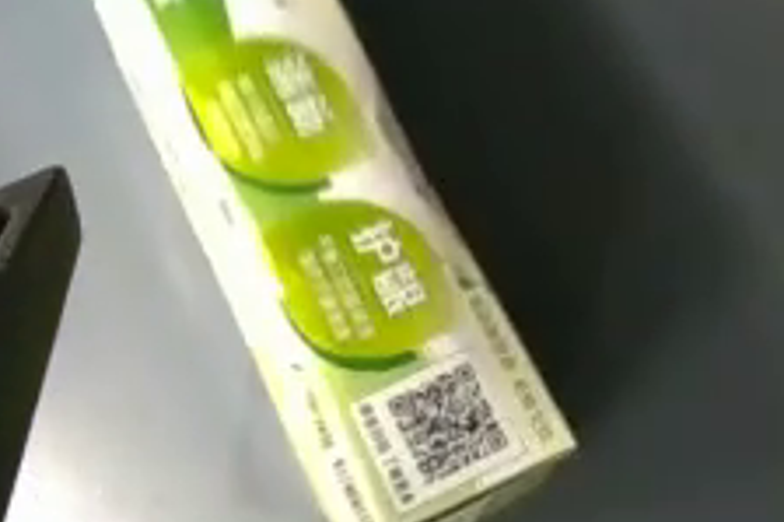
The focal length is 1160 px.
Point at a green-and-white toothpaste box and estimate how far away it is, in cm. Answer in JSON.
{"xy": [425, 429], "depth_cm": 17.9}
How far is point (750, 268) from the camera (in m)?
0.250
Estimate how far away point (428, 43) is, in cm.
26.2
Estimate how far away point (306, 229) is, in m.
0.186
